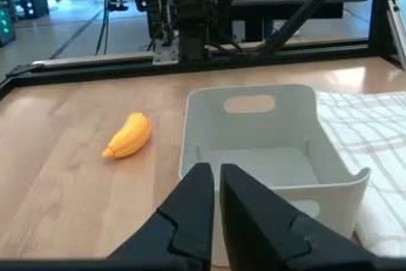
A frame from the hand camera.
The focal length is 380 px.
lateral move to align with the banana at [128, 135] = Left: 79 mm.
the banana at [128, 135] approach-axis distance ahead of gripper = 335 mm.
